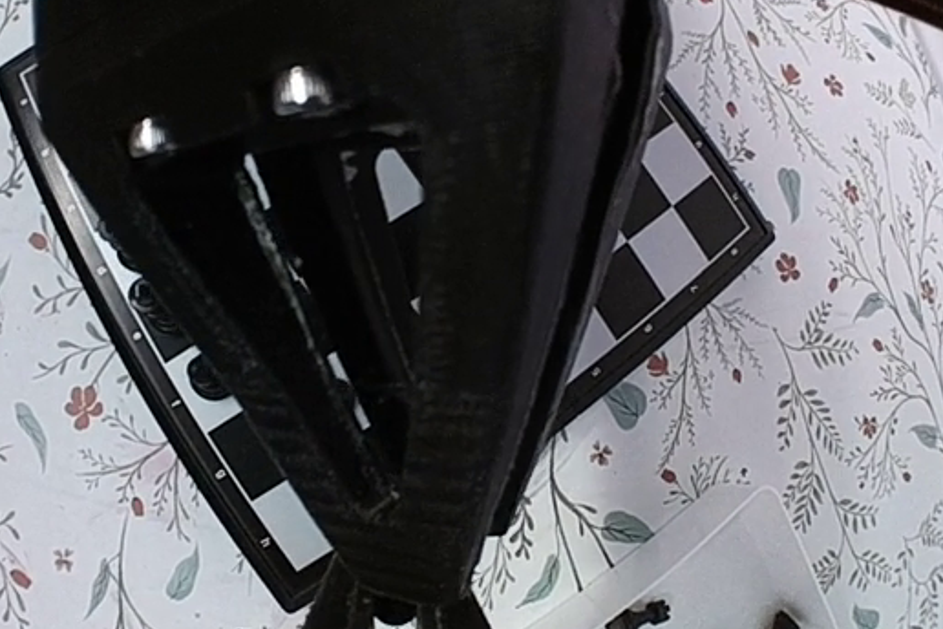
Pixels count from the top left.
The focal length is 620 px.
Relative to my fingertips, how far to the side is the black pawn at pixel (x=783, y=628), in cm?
19.6 cm to the right
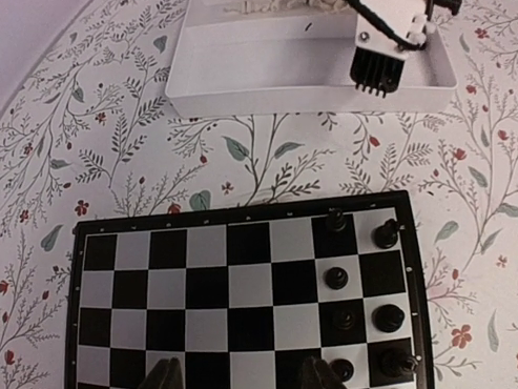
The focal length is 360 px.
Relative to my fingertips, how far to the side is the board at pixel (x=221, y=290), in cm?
1.5 cm to the left
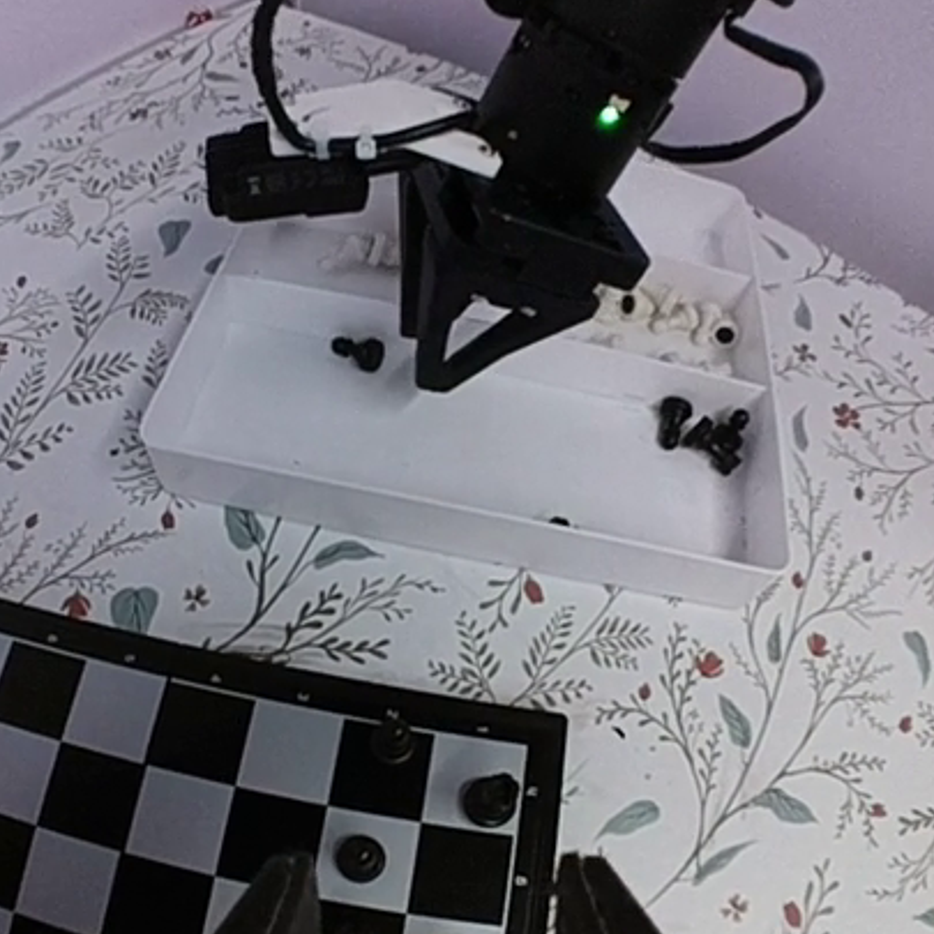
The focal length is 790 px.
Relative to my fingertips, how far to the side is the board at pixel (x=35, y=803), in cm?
13.7 cm to the left
